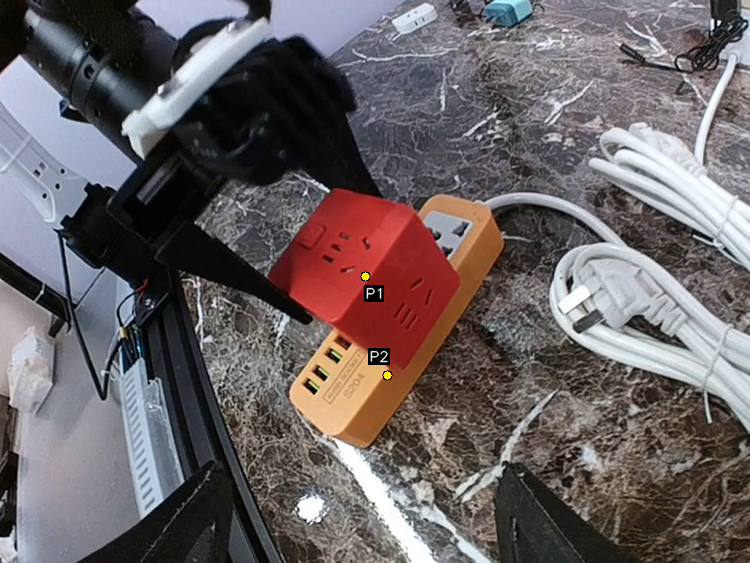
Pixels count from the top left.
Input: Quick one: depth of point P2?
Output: 203 mm
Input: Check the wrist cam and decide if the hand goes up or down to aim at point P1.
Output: Up
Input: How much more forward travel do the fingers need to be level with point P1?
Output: 82 mm
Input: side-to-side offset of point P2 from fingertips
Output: Right by 11 mm
